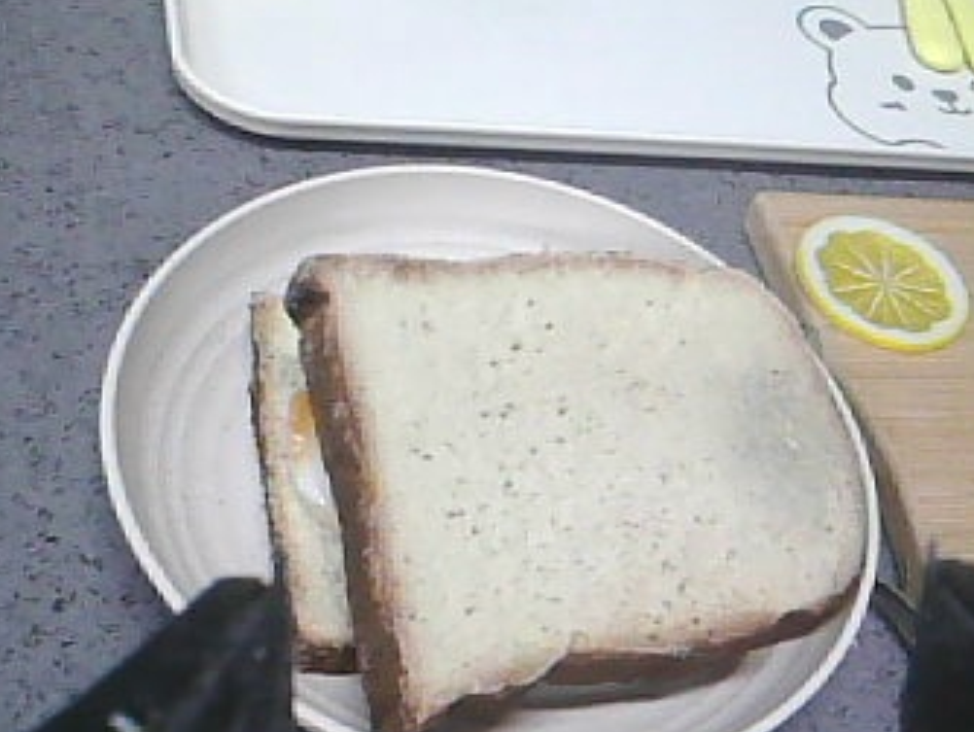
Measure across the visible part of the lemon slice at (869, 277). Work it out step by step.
Real size ≈ 5.7 cm
Endpoints: (799, 242), (963, 325)
Apparent size = sqrt((963 - 799)^2 + (325 - 242)^2) = 184 px
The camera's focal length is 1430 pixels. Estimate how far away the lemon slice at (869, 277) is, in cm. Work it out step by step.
Depth = focal length * real size / apparent size = 1430 * 5.7 / 184 = 44.3 cm
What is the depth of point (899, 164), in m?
0.523
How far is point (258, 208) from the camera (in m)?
0.387
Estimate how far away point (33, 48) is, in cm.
44.7
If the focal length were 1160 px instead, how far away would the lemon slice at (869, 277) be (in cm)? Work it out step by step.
Depth = focal length * real size / apparent size = 1160 * 5.7 / 184 = 35.9 cm
